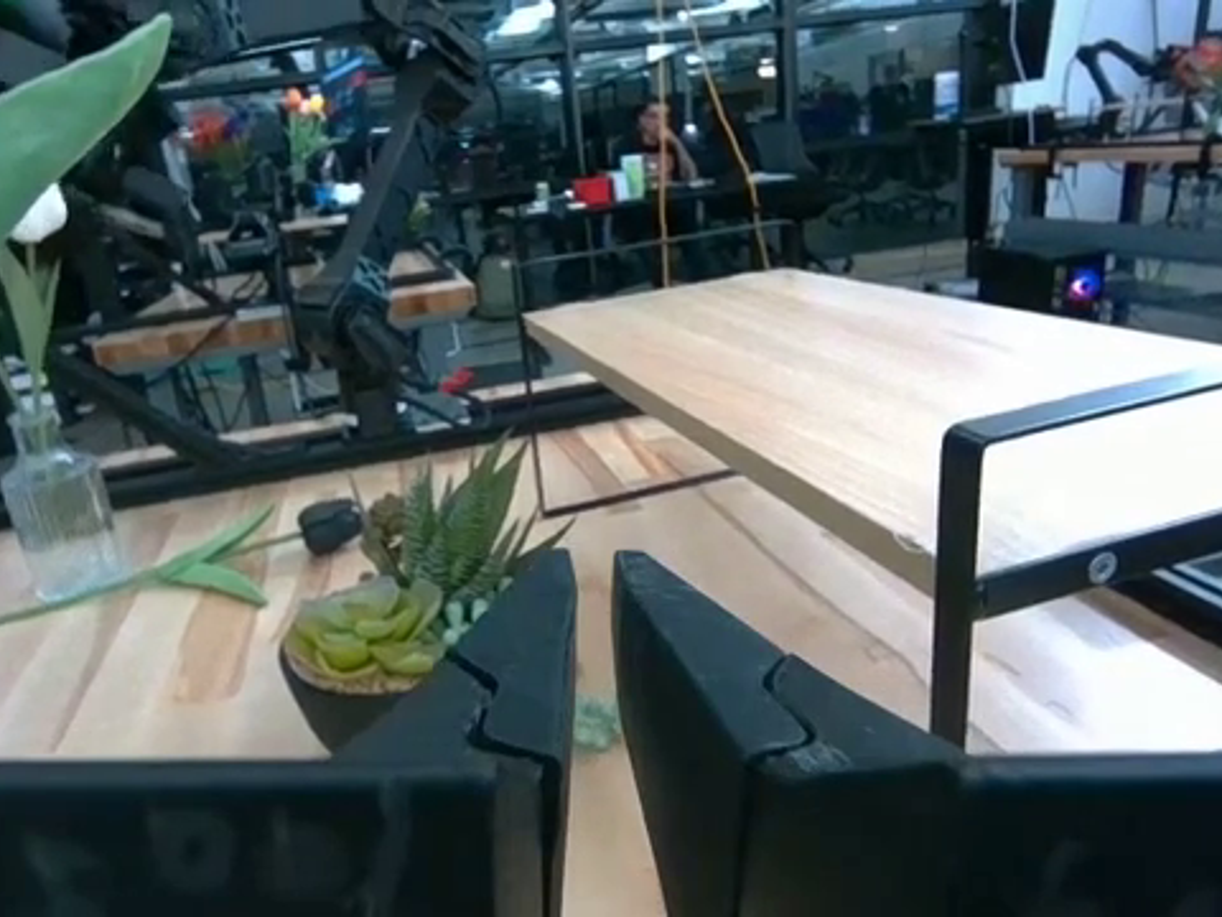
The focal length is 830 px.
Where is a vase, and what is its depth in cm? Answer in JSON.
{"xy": [57, 497], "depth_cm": 55.8}
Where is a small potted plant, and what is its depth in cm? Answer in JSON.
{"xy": [367, 640], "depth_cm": 33.3}
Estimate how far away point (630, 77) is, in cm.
385.7
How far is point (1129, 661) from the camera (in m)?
0.368
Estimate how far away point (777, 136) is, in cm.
378.2
